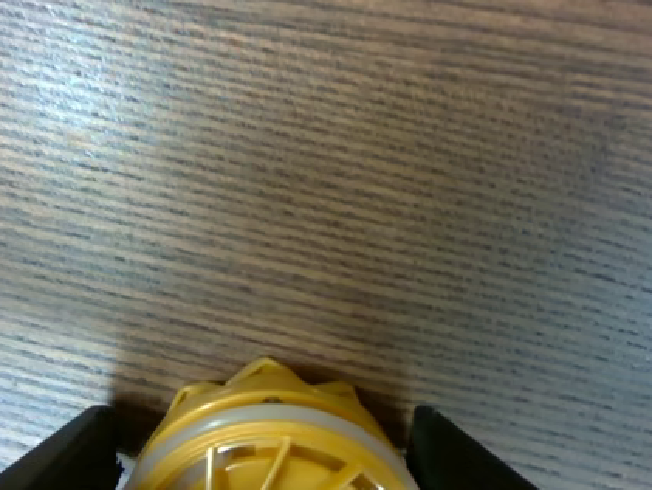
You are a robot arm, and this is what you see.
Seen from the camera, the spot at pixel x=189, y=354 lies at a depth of 98 mm.
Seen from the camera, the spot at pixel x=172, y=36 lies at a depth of 89 mm.
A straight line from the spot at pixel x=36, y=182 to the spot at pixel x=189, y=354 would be 45 mm long.
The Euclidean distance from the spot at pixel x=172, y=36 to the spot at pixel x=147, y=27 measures 5 mm.
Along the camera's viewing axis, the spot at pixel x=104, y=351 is 97 mm out.
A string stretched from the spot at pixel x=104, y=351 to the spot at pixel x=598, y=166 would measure 102 mm.
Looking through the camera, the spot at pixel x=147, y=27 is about 88 mm away.
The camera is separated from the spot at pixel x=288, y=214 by 96 mm.
